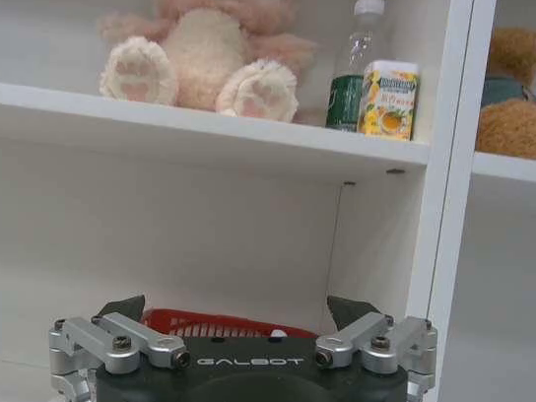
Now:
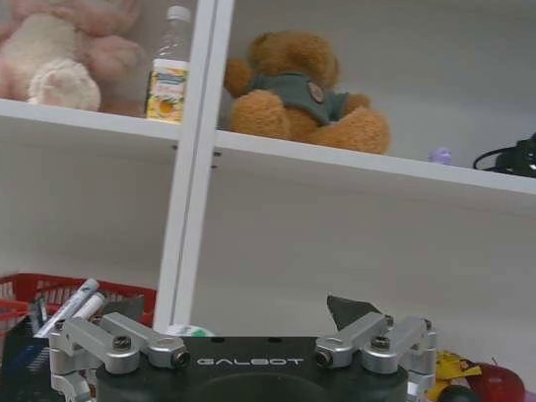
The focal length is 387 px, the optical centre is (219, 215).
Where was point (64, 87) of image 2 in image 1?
[270, 95]
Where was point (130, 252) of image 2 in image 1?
[274, 285]
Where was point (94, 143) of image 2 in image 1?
[269, 162]
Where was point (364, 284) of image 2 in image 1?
out of view
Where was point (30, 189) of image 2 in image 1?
[160, 211]
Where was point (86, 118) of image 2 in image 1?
[311, 136]
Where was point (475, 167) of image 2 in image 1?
out of view
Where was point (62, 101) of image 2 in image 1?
[265, 114]
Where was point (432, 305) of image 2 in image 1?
out of view
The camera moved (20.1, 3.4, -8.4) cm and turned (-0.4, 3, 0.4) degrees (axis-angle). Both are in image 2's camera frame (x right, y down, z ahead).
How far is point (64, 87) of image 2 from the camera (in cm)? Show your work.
In image 1: (270, 95)
Lens distortion: small
Corrected for the turn = (270, 95) rotated by (0.4, -3, -0.4) degrees = (249, 92)
Parallax in x = 249 − 64 = 185 px
Pixels from centre = 249 − 219 = 30 px
Depth = (focal length × move right − pixels from centre × move ahead) ÷ parallax = (387 × 20.1 − 30 × (-8.4)) ÷ 185 = (7778.7 − (-252)) ÷ 185 = 8030.7 ÷ 185 = 43.4 cm
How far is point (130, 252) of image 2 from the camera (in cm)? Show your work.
In image 1: (274, 285)
Lens distortion: small
Corrected for the turn = (274, 285) rotated by (0.4, -3, -0.4) degrees = (254, 281)
Parallax in x = 254 − 130 = 124 px
Pixels from centre = 254 − 219 = 35 px
Depth = (focal length × move right − pixels from centre × move ahead) ÷ parallax = (387 × 20.1 − 35 × (-8.4)) ÷ 124 = (7778.7 − (-294)) ÷ 124 = 8072.7 ÷ 124 = 65.1 cm
